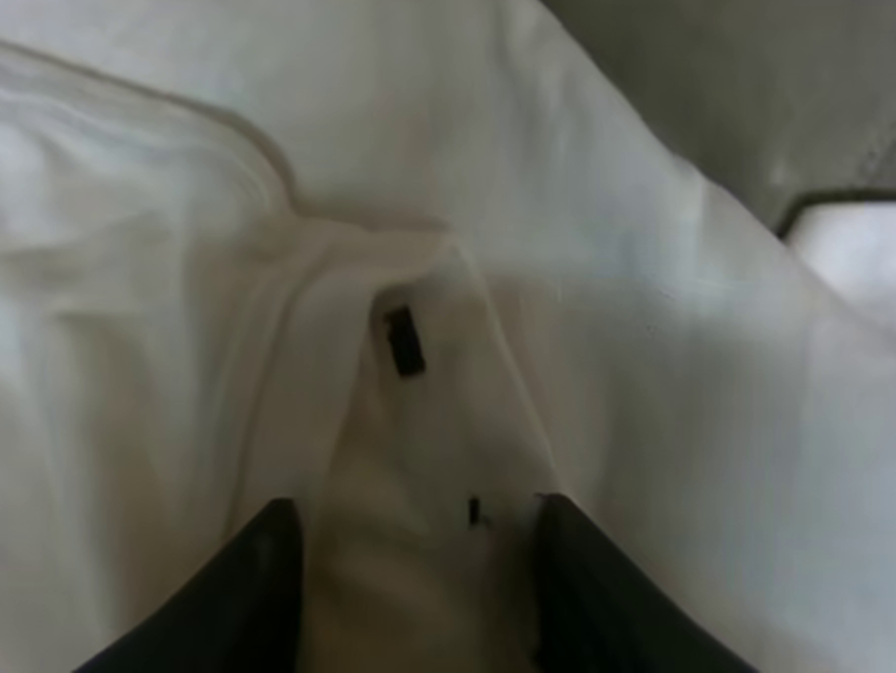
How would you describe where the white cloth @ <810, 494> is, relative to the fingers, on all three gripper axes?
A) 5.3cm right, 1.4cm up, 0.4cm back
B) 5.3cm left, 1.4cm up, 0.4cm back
A)
